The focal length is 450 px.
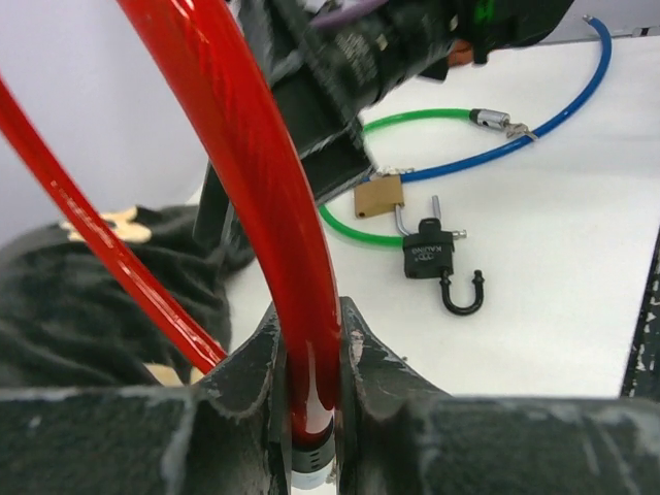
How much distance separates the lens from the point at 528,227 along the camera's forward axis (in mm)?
498

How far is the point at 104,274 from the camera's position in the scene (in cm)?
44.7

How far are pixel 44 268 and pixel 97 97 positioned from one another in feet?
1.232

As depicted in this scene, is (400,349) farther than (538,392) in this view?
Yes

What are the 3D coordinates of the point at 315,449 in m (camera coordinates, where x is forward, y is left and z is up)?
(0.114, 0.004, -0.052)

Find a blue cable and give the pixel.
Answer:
(575, 105)

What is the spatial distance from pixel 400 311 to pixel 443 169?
221 mm

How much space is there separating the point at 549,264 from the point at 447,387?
6.56 inches

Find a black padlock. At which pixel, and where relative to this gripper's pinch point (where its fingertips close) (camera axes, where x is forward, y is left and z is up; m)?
(427,253), offset (0.345, -0.112, 0.013)

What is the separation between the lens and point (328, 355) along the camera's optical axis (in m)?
0.102

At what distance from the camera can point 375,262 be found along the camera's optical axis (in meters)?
0.548

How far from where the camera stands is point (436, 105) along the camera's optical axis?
0.713m

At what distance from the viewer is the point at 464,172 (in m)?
0.591

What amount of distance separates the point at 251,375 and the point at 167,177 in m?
0.805

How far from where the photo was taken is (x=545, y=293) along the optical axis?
44.0cm

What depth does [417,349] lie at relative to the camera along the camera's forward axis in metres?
0.452

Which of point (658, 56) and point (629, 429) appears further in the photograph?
point (658, 56)

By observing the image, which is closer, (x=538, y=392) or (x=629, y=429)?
(x=629, y=429)

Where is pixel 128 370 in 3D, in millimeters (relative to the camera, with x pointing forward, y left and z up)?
(401, 184, -112)
